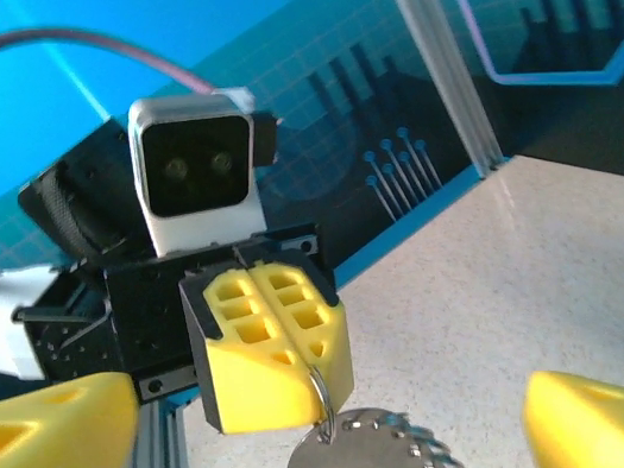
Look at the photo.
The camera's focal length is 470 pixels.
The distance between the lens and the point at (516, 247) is 62.1 centimetres.
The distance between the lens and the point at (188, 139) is 17.1 centimetres.
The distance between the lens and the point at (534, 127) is 71.7 centimetres.
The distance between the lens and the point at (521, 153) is 79.0 centimetres.
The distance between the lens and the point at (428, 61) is 77.7 centimetres.
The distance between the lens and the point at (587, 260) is 53.7 centimetres.
